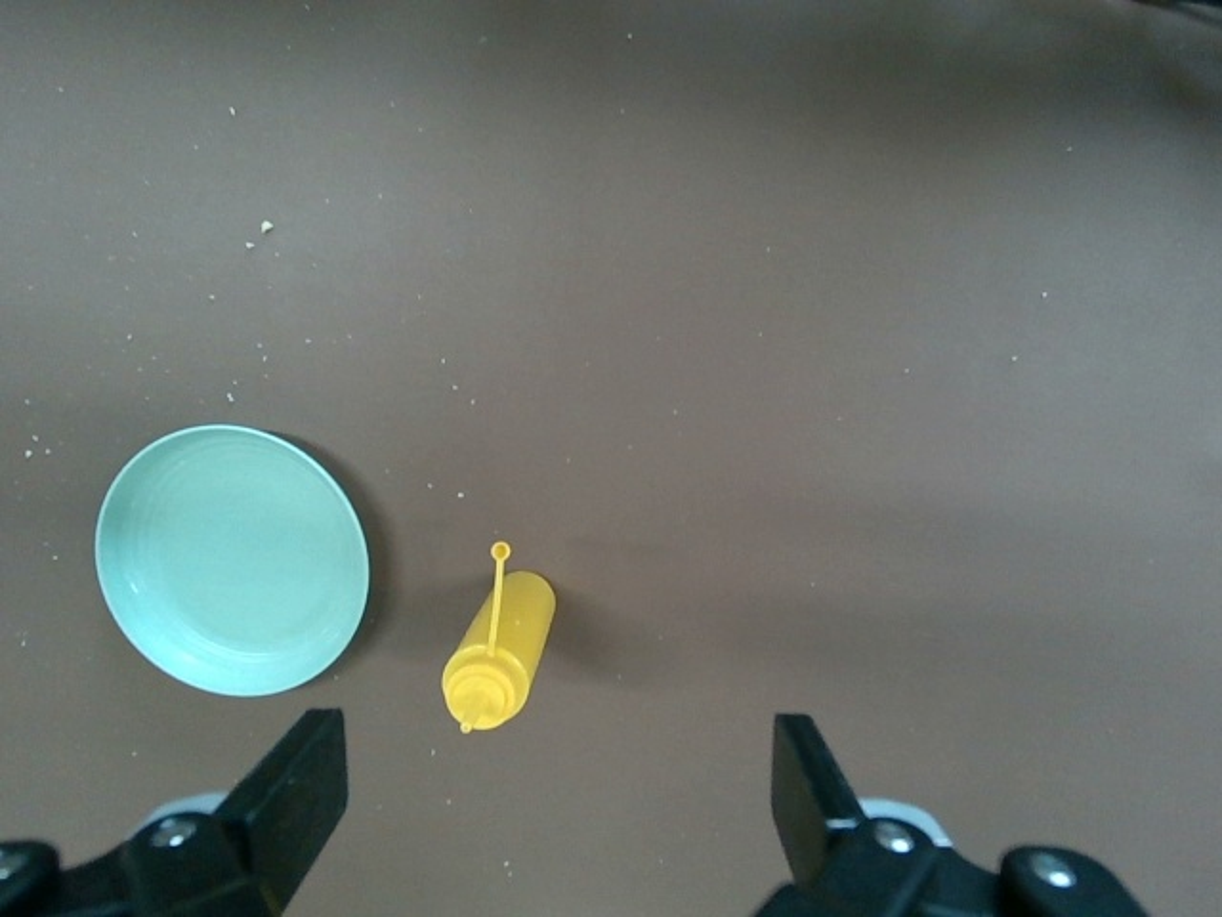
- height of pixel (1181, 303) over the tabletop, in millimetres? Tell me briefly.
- Measured up from the tabletop, pixel (1181, 303) is at 0 mm.
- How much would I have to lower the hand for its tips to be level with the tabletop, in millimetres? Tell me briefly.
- To bring its tips level with the tabletop, the hand must descend 365 mm.
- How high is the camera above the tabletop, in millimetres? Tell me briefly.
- The camera is 517 mm above the tabletop.
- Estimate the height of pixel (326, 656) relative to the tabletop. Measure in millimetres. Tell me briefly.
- Measured up from the tabletop, pixel (326, 656) is at 23 mm.
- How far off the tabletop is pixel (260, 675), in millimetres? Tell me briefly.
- Pixel (260, 675) is 18 mm above the tabletop.
